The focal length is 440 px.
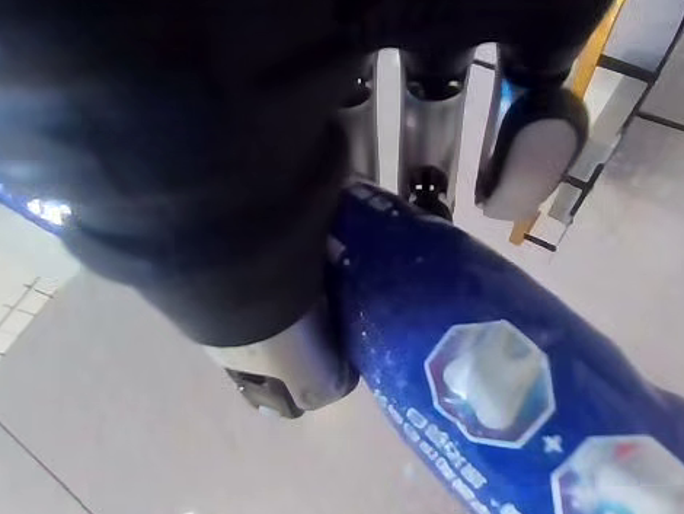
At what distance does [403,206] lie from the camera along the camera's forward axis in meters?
0.10

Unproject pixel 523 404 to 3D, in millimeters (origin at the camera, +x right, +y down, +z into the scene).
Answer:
(31, 25, 72)

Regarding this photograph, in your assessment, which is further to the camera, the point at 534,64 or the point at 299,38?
the point at 534,64

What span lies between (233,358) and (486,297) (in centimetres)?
5.1

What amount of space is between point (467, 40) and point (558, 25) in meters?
0.02

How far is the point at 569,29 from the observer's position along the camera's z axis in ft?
0.24

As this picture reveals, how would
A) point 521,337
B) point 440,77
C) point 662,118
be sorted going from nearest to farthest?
point 521,337 → point 440,77 → point 662,118

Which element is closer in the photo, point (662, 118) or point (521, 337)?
point (521, 337)

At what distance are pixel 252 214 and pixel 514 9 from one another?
0.163 feet

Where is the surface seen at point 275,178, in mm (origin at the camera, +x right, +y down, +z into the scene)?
(-10, -11, 65)

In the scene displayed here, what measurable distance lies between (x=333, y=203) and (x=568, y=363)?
0.05 metres

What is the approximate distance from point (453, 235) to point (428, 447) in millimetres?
44

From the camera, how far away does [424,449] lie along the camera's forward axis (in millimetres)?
81

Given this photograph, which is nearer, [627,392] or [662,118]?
[627,392]

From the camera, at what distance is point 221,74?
5.0 centimetres

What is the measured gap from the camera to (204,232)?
0.218 feet

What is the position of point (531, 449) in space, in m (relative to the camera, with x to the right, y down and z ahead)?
(0.032, 0.032, 0.071)

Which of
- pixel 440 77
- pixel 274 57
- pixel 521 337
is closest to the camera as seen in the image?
pixel 274 57

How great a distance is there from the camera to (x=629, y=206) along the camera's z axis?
1.425 feet

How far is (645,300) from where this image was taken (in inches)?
21.08

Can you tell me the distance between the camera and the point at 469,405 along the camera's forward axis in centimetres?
7.6

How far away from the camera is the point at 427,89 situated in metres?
0.12

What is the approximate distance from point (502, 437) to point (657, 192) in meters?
0.43
